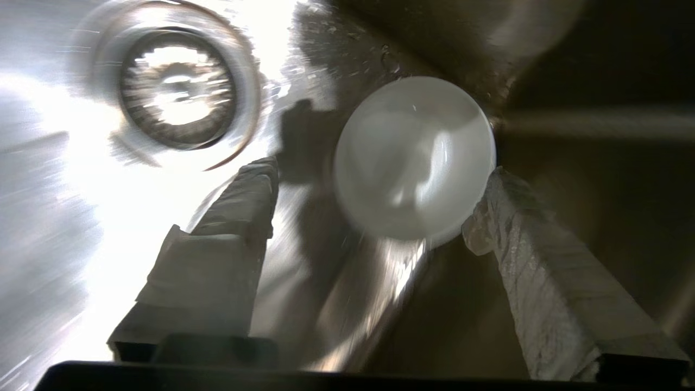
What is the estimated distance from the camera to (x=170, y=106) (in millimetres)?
259

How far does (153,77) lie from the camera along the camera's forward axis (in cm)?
25.1

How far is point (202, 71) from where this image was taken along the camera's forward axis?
259 millimetres

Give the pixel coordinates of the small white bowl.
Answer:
(416, 157)

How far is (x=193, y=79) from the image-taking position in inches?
10.16
